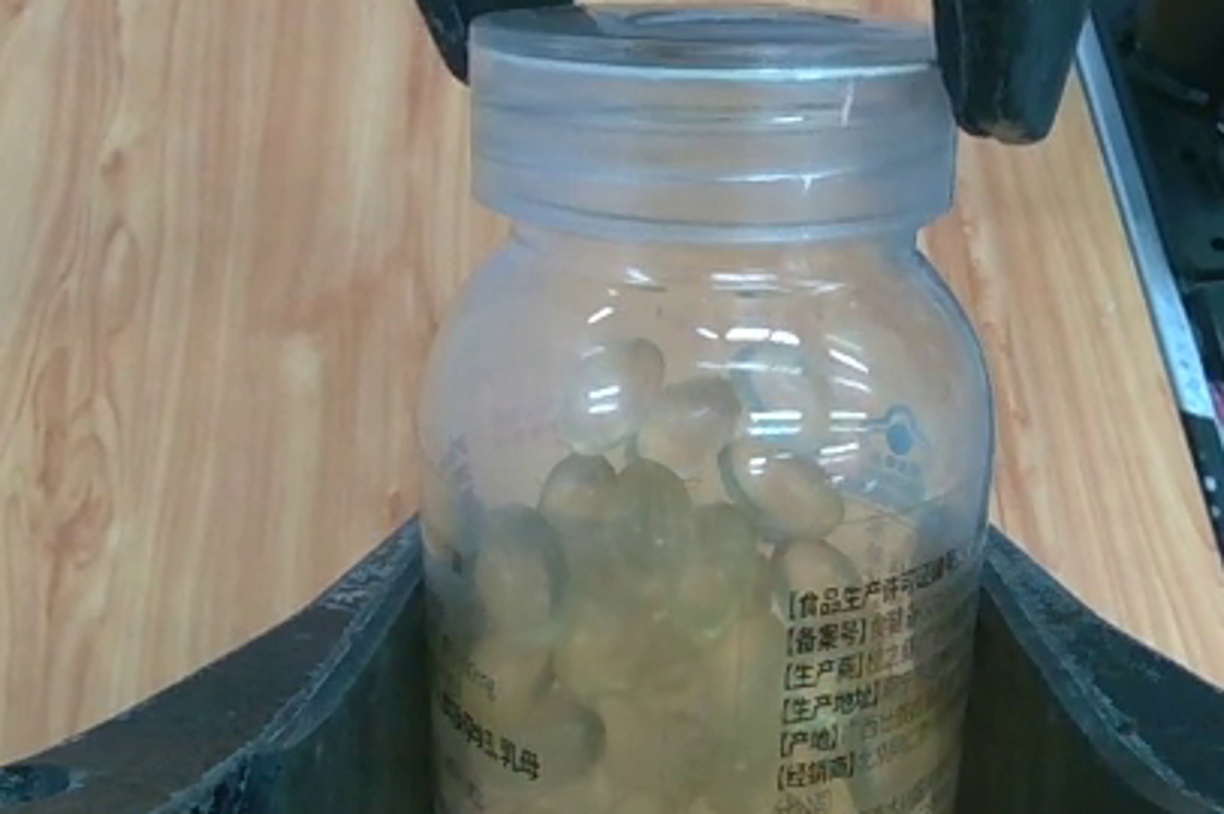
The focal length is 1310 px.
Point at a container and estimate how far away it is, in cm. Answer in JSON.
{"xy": [706, 417], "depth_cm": 9.6}
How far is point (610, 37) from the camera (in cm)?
9.6
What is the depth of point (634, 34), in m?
0.100
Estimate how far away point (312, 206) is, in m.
0.475
